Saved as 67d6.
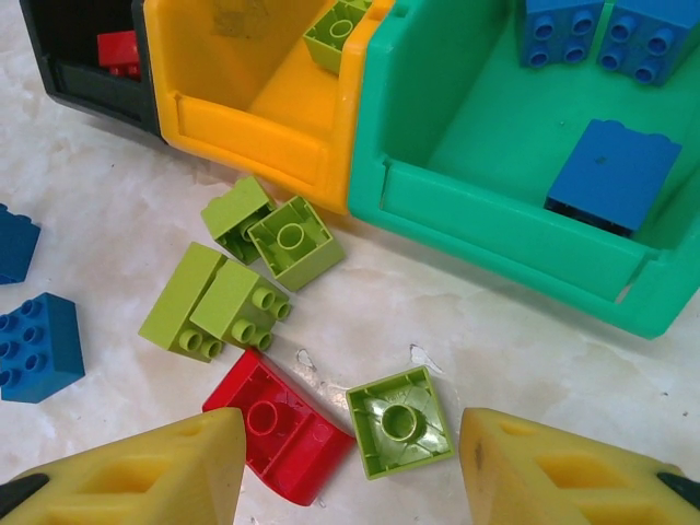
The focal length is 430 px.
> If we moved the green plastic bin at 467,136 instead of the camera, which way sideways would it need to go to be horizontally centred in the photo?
left
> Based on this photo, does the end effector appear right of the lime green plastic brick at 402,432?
nope
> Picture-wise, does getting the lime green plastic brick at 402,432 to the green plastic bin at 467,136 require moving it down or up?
up
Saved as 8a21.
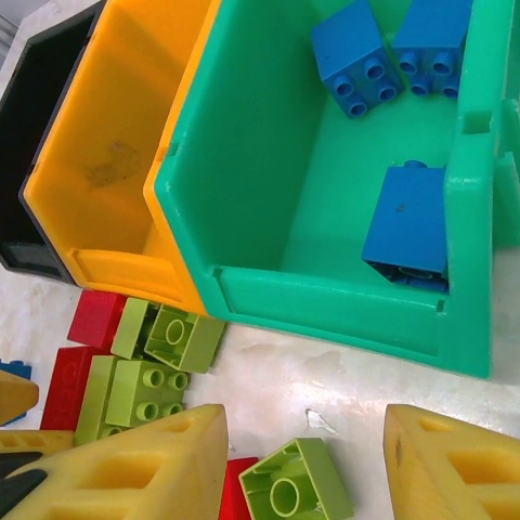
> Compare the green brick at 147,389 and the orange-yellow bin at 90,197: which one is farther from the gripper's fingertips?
orange-yellow bin
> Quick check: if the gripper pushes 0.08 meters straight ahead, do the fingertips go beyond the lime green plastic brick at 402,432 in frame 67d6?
yep
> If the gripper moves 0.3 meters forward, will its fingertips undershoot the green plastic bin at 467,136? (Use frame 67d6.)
nope
